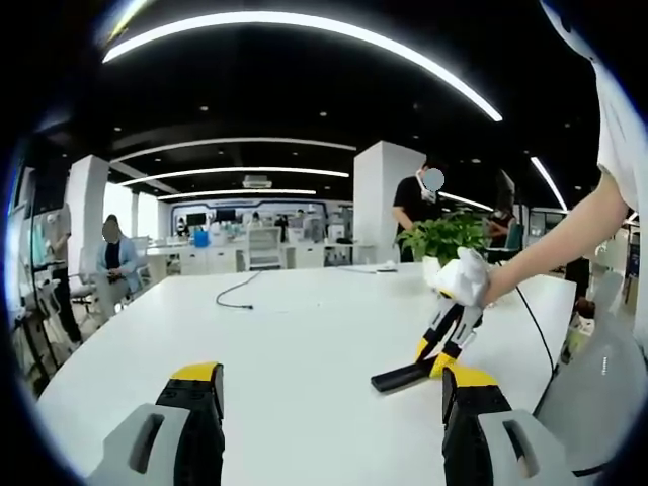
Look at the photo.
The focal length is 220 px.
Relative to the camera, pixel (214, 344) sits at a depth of 370 millimeters.
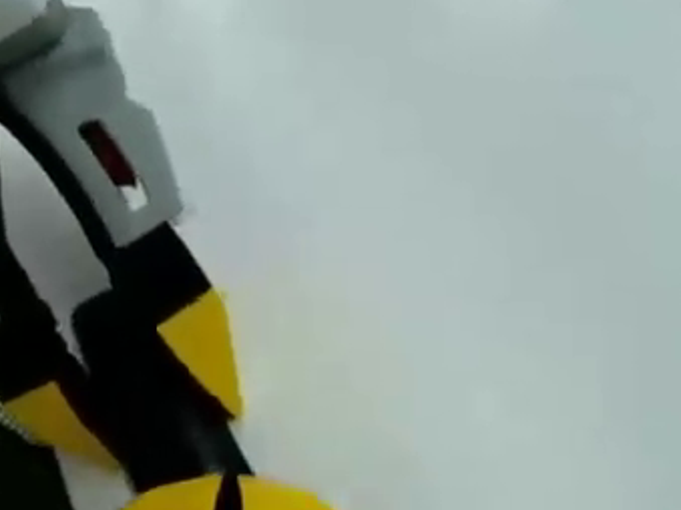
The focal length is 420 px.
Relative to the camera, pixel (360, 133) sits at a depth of 209 millimeters.
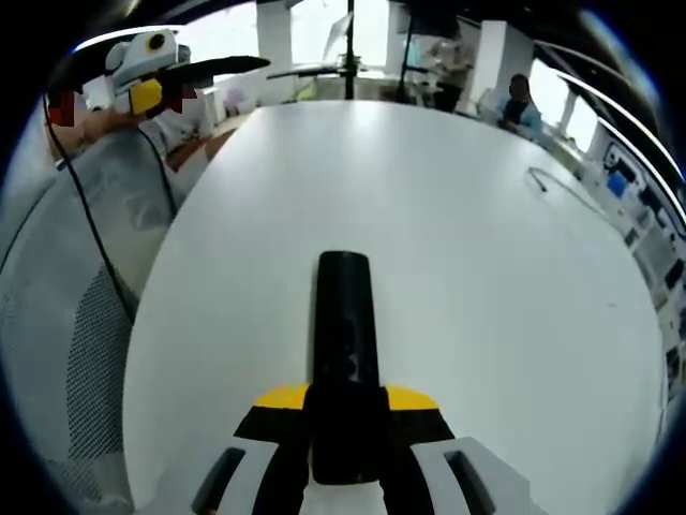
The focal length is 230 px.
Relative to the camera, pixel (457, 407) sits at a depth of 114 millimeters.
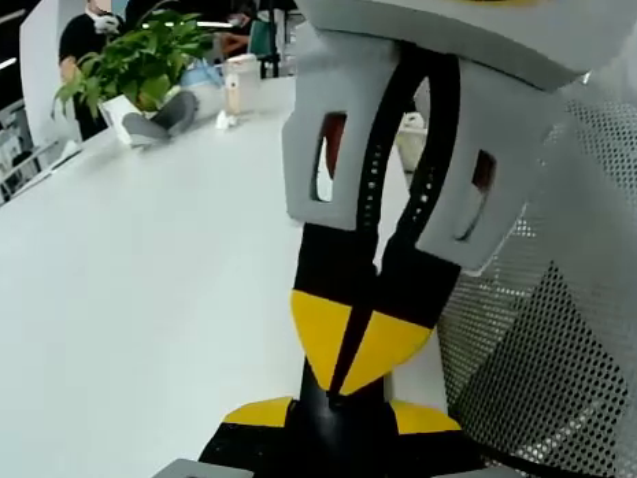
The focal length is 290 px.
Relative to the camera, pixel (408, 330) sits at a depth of 86 millimeters.
